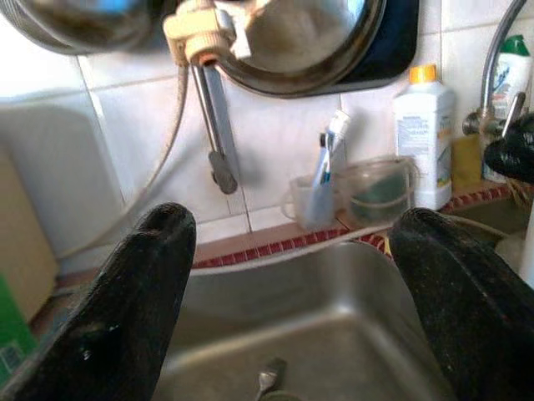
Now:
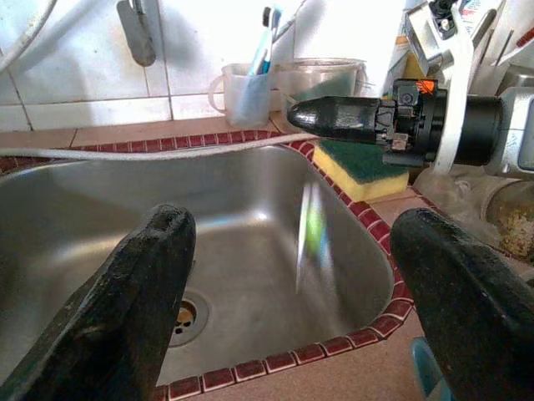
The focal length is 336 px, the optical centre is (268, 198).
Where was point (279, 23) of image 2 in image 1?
[334, 142]
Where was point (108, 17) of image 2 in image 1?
[199, 162]
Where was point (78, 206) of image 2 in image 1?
[181, 318]
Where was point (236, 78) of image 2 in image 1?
[303, 190]
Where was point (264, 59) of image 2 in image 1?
[324, 171]
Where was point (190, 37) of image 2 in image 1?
[260, 164]
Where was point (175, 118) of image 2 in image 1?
[253, 229]
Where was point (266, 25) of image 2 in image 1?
[323, 146]
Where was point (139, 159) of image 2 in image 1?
[229, 270]
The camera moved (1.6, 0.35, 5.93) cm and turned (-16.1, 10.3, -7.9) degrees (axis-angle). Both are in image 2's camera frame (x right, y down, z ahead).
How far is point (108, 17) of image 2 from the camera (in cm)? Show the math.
Match in image 1: (199, 162)
Lens distortion: small
Without the rotation = (199, 162) rotated by (16.1, -10.3, 7.9) degrees = (138, 40)
Disparity in x = 138 - 108 = 30 px
Pixels from centre = 138 - 268 = -130 px
Depth = (focal length * move right - pixels from centre * move ahead) / disparity = (336 * 1.6 - (-130) * 5.93) / 30 = (537.6 - (-770.9)) / 30 = 1308.5 / 30 = 43.6 cm
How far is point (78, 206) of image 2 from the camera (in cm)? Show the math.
Match in image 1: (181, 318)
Lens distortion: small
Without the rotation = (181, 318) rotated by (16.1, -10.3, 7.9) degrees = (110, 206)
Disparity in x = 110 - 78 = 32 px
Pixels from centre = 110 - 268 = -158 px
Depth = (focal length * move right - pixels from centre * move ahead) / disparity = (336 * 1.6 - (-158) * 5.93) / 32 = (537.6 - (-936.94)) / 32 = 1474.54 / 32 = 46.1 cm
